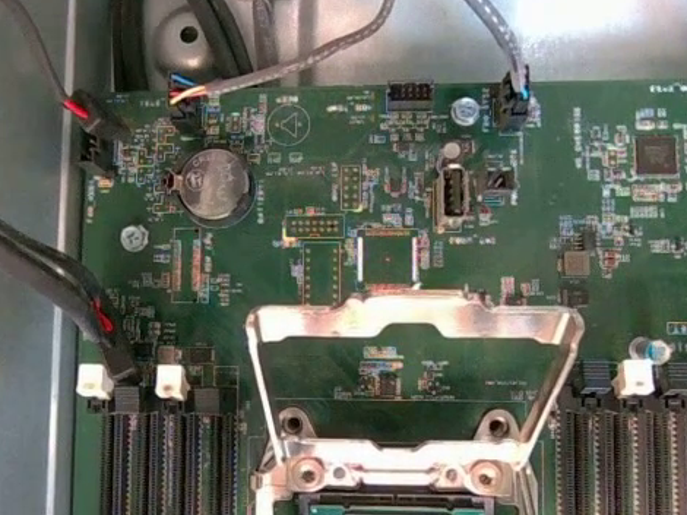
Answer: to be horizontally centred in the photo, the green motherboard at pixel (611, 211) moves left.
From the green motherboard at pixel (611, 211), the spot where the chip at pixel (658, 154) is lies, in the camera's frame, 13 mm to the right, 16 mm up and 0 mm forward.
